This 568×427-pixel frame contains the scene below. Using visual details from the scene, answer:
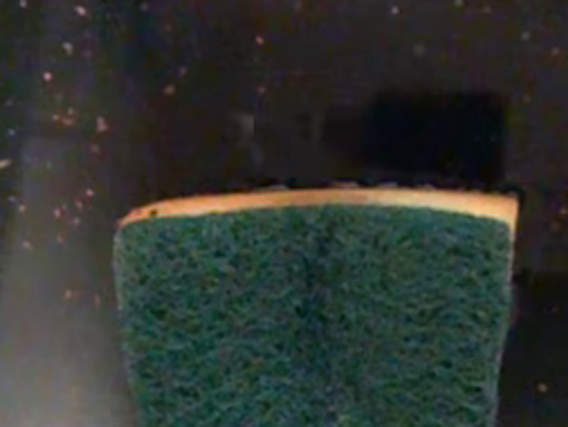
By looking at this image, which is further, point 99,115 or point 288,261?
point 99,115

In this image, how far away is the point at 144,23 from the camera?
4.94 inches

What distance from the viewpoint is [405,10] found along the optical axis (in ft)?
0.389

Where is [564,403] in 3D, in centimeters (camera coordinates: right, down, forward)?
(4.8, 3.3, 11.9)

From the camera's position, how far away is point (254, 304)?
0.095 metres

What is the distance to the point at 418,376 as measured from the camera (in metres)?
0.091

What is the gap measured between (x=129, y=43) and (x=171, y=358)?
0.185ft

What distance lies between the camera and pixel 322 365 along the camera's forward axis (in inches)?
3.69

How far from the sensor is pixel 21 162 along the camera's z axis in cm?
13.1

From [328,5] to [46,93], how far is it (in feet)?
0.163

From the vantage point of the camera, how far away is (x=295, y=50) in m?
0.122

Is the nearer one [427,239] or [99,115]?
[427,239]

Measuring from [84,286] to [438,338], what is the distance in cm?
6.8

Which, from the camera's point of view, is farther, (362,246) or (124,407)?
(124,407)

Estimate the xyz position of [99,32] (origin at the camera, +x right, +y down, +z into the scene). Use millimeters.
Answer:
(-30, -30, 127)

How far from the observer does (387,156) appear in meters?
0.121

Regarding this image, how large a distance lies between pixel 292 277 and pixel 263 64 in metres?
0.044

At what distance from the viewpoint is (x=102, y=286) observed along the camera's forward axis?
0.427 ft

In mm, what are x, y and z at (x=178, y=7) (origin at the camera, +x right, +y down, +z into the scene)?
(-17, -33, 124)

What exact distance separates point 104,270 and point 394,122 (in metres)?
0.056
